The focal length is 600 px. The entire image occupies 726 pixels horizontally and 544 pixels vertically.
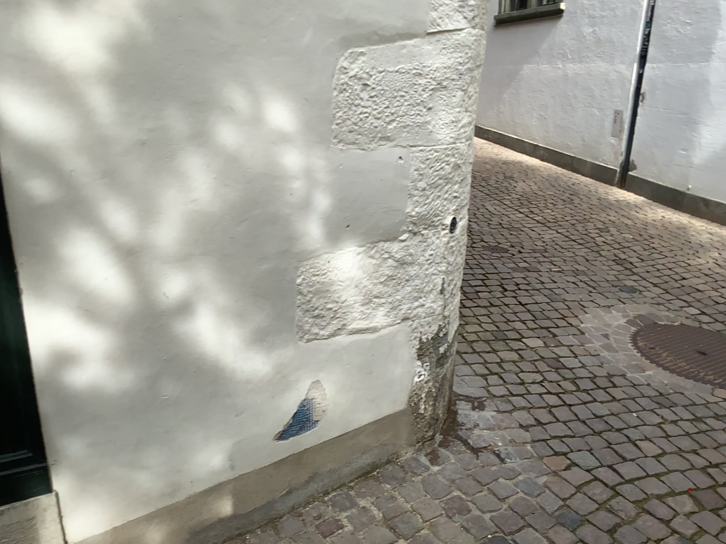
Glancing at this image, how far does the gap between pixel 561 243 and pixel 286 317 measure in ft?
11.8

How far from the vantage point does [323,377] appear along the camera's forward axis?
1.93 meters

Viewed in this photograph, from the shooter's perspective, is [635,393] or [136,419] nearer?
[136,419]

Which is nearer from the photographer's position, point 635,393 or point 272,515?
point 272,515

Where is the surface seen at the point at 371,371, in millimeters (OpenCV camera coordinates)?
(50, 337, 2047)

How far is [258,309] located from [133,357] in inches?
14.1

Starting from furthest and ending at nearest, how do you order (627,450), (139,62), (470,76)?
(627,450)
(470,76)
(139,62)

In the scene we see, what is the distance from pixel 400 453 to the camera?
7.34ft

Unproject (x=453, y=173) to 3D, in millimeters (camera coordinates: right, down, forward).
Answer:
(324, -333, 2012)

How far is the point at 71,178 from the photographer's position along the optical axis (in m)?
1.33

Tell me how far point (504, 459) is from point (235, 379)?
113cm

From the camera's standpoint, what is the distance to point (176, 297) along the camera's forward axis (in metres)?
1.56

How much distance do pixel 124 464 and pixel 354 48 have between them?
1.28 meters

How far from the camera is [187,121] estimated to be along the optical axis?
144 centimetres

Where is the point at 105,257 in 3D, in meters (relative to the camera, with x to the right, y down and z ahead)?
(-0.60, -0.03, 1.43)

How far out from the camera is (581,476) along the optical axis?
2.19m

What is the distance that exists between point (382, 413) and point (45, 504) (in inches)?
42.5

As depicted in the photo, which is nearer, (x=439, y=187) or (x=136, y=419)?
(x=136, y=419)

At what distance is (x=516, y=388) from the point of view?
2.75 meters

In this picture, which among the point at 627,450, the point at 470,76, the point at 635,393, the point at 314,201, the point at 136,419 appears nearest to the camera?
the point at 136,419

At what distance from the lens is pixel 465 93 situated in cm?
194

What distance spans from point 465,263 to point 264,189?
8.92 feet

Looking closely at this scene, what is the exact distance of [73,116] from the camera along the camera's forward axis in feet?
4.28
